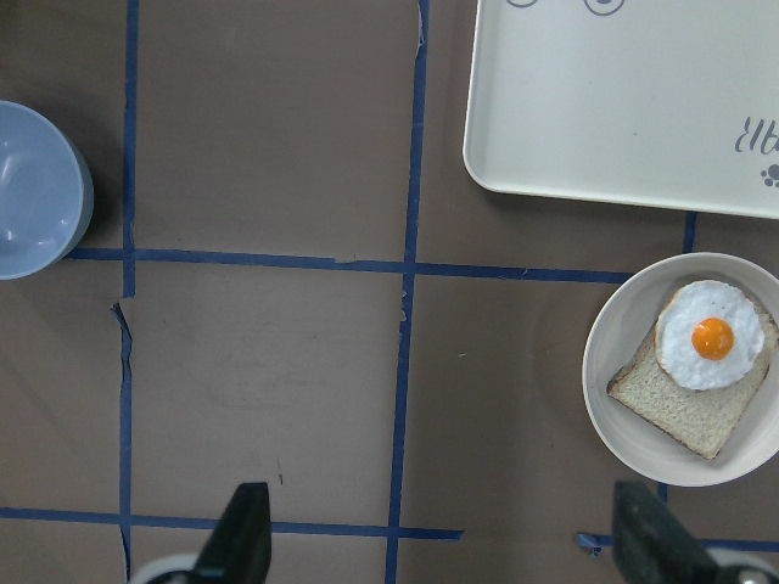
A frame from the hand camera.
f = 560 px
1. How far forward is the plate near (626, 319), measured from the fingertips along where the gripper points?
Approx. 330 millimeters.
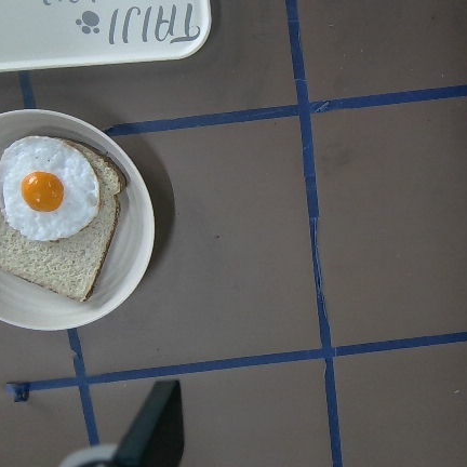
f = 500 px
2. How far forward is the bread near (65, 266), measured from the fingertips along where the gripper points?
Approx. 295 millimeters.
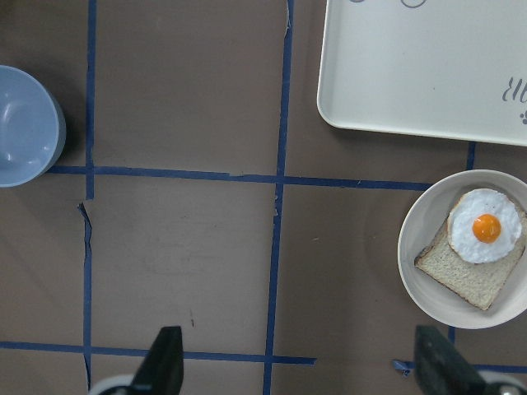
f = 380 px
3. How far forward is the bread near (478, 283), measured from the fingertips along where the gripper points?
Approx. 312 millimeters.
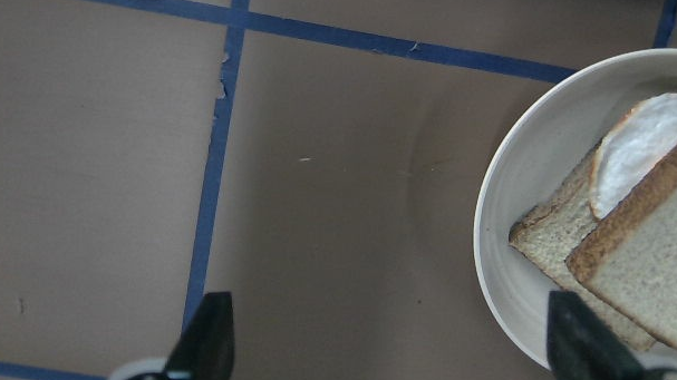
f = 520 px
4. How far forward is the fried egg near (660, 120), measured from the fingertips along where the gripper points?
Approx. 125 millimeters.
